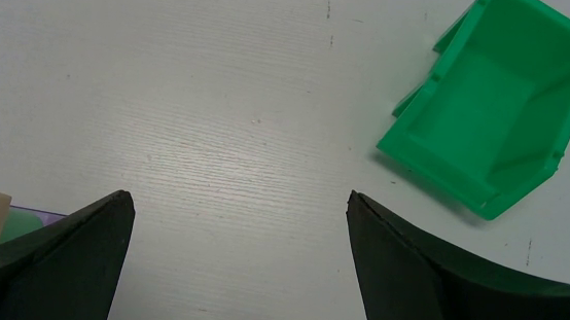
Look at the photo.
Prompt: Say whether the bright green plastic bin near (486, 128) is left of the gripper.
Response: No

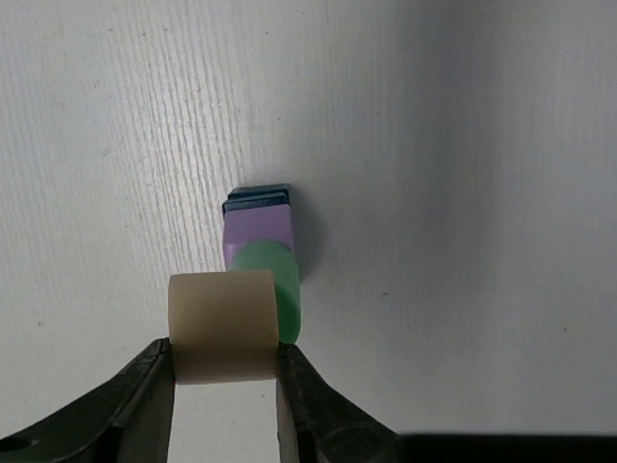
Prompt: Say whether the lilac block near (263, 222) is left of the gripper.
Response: No

